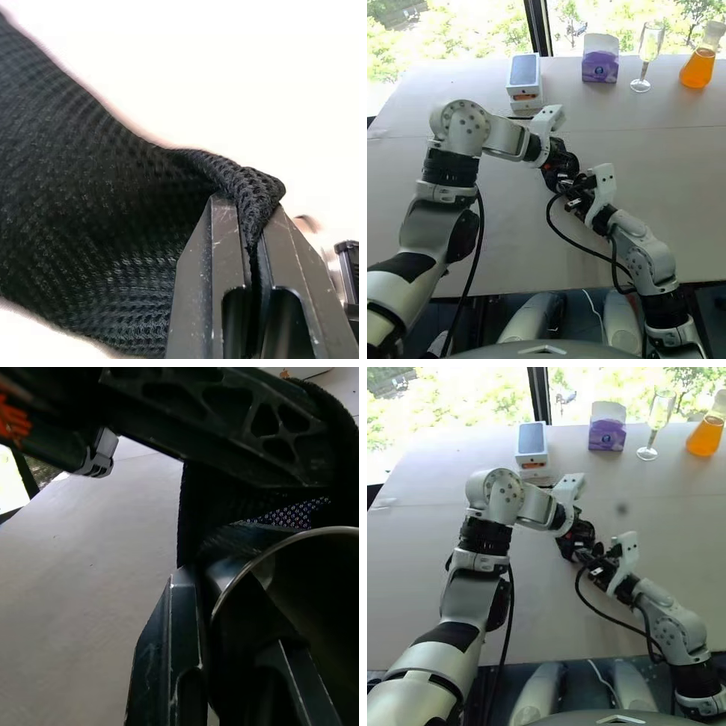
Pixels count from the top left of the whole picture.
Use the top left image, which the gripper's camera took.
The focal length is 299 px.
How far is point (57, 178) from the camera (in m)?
0.080
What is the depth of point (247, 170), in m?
0.082
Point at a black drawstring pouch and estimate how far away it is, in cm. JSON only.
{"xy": [83, 248], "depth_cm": 8.6}
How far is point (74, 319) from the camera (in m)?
0.092
